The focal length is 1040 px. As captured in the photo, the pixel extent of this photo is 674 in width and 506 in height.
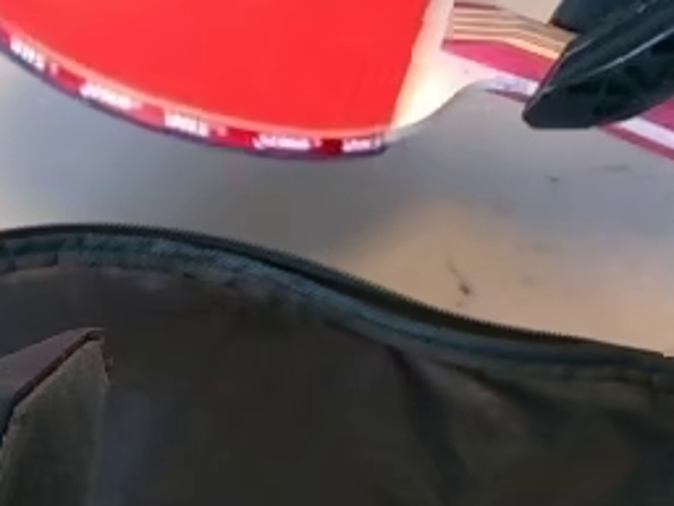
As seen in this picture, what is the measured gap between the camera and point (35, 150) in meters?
0.396

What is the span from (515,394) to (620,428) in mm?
31

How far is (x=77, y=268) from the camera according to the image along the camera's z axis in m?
0.320

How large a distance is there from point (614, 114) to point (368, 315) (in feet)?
0.320

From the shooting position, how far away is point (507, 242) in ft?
1.236

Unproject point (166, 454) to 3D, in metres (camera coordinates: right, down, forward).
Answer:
(-0.046, 0.055, 0.277)

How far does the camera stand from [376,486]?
0.276 metres

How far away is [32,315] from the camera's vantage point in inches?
11.96

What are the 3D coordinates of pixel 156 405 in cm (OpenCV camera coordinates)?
(-5.1, 4.3, 28.9)

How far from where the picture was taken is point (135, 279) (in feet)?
1.050

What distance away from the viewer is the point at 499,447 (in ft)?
0.946

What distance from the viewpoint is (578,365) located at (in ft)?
1.017

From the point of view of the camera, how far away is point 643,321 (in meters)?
0.349

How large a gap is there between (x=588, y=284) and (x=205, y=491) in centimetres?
16.1

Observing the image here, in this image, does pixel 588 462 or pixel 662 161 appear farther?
pixel 662 161

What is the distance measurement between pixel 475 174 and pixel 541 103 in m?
0.083

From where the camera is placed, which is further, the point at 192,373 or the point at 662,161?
the point at 662,161

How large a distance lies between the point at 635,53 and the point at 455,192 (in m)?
0.108

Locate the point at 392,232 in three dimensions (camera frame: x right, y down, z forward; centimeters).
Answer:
(2.0, -0.7, 37.7)

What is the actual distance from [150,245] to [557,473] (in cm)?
14.2
